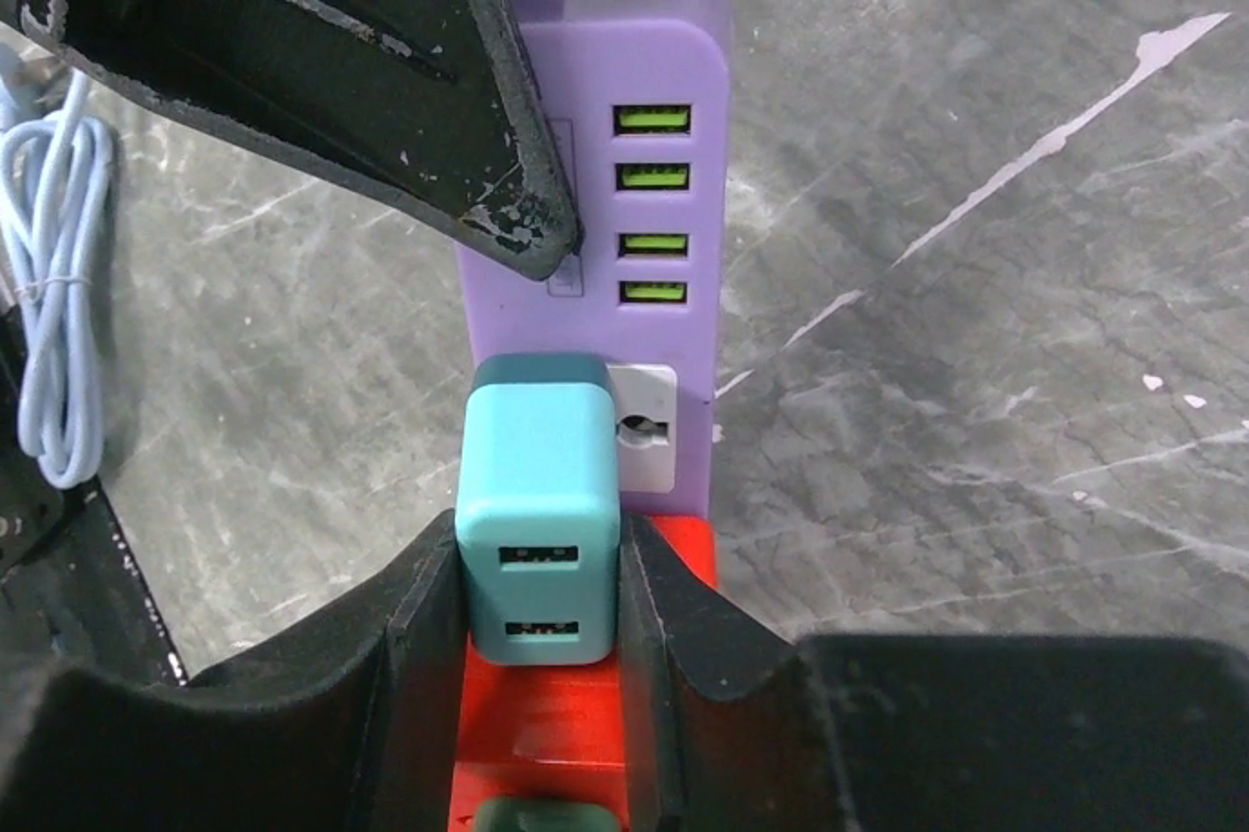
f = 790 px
What's the actual width across the teal plug (centimetres)? Answer in a sentence.

I'd estimate 2.5 cm.

What's the z-distance of the teal plug from the camera (centimetres)? Tell me briefly.

Estimated at 12.0 cm.

How long is the teal plug please (centimetres)? Tell me briefly.

About 5.5 cm.

